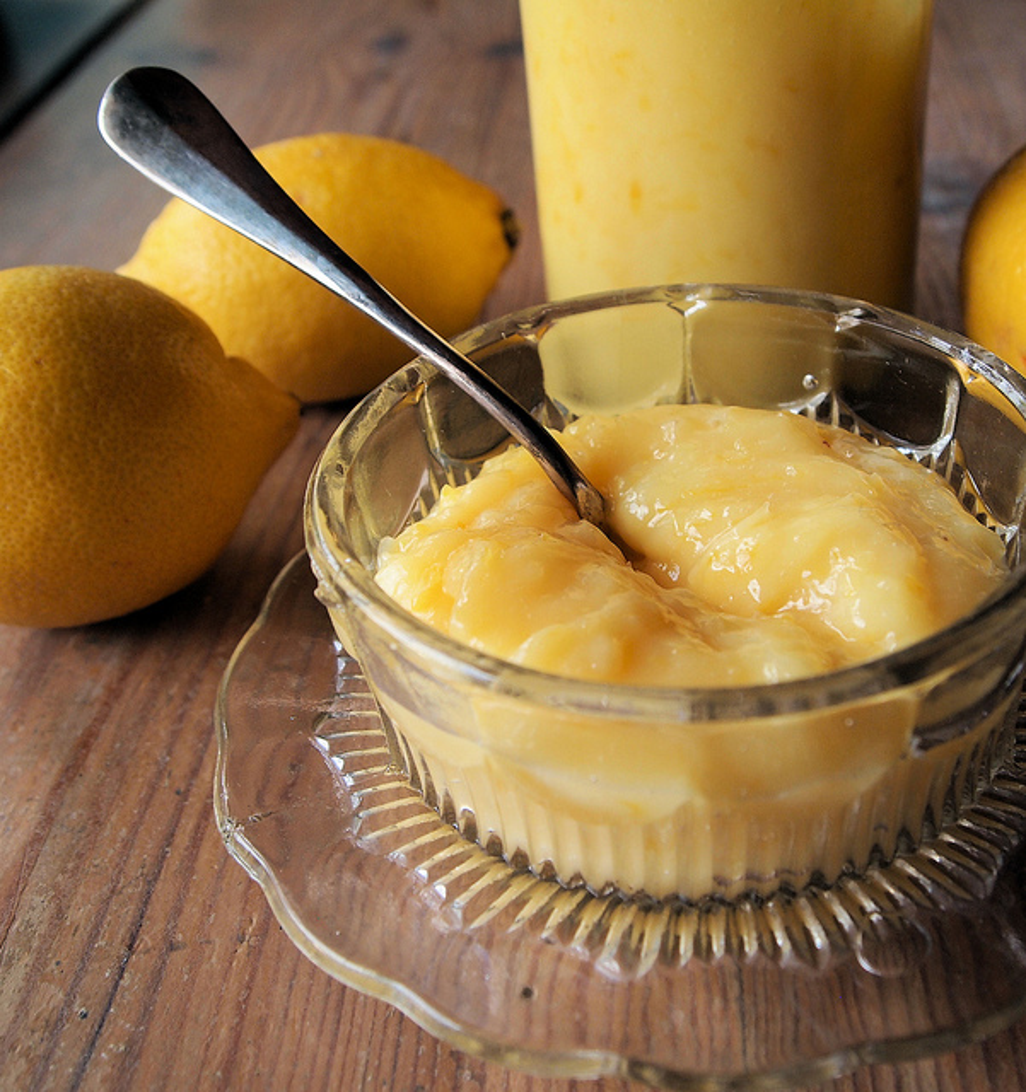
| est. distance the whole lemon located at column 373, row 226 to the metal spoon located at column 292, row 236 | 2.8 in |
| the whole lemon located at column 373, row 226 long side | 3.0 in |
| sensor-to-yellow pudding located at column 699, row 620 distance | 10.6 in |
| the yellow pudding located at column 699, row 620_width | 3.4 in |
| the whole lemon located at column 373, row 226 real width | 2.0 in |
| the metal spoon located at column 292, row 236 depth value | 12.2 in |
